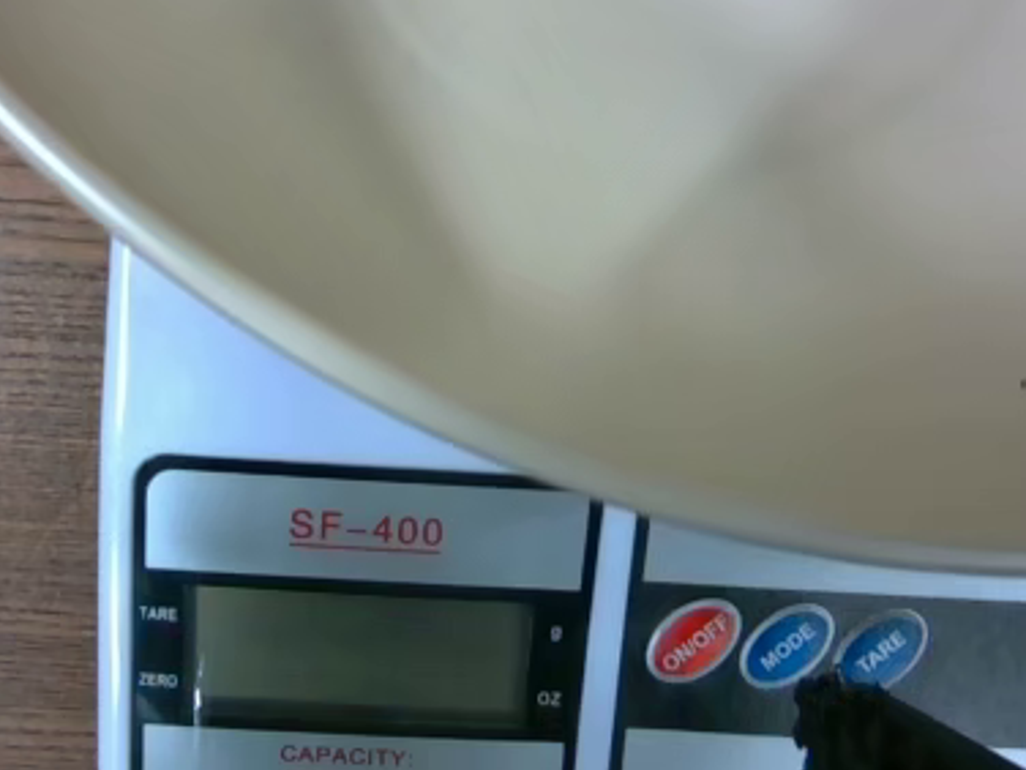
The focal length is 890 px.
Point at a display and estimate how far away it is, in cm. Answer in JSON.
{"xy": [315, 656], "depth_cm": 13.2}
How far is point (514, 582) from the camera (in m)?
0.13
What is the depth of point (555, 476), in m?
0.05
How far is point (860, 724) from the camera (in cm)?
9.0
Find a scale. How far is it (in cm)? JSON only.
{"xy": [443, 664], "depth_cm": 13.3}
